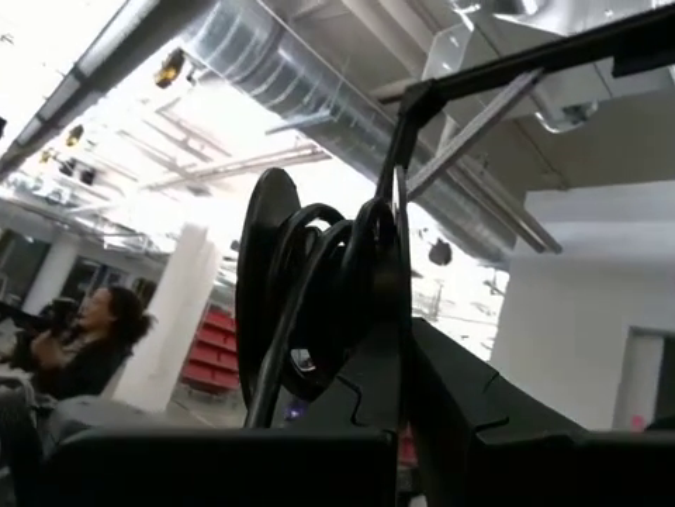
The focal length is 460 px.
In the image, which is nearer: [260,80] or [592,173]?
[260,80]

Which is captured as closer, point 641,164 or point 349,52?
point 349,52

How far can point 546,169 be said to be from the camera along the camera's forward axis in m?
3.599

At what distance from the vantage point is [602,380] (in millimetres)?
3096

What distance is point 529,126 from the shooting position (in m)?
3.189

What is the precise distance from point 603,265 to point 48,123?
418.4 centimetres

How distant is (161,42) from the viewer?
2050mm

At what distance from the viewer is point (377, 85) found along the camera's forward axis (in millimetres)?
3013

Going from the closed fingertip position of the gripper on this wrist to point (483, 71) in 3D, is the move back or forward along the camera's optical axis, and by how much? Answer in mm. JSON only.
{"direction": "forward", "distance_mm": 563}

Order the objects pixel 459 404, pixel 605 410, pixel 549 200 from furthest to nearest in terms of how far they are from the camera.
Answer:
pixel 549 200 > pixel 605 410 > pixel 459 404

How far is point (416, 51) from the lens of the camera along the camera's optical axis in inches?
99.50

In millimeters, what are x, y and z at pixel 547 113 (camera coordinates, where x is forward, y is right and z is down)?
(2071, 975, -648)

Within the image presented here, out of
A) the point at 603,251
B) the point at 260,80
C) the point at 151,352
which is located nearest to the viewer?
the point at 260,80

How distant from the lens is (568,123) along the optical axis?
211.3cm

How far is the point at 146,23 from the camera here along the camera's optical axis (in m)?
1.891

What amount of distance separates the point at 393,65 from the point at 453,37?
29.06 inches

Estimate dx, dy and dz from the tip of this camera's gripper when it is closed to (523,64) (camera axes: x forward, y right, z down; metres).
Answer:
(0.512, 0.245, -0.282)

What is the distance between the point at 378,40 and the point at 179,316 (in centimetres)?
378.1

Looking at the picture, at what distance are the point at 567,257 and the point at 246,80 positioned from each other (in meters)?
2.746

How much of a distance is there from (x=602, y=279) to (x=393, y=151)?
10.575ft

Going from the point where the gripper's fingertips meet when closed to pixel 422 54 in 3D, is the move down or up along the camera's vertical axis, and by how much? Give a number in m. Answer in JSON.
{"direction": "up", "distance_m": 1.140}

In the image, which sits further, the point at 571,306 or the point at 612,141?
the point at 571,306

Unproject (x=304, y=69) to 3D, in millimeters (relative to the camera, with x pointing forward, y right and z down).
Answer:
(2670, -191, -1070)

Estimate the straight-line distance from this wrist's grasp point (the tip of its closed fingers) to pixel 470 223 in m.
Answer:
3.989

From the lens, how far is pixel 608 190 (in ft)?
11.535

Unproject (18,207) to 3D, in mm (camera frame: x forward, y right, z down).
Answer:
(5029, -3450, -494)

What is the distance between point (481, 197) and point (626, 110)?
1045 millimetres
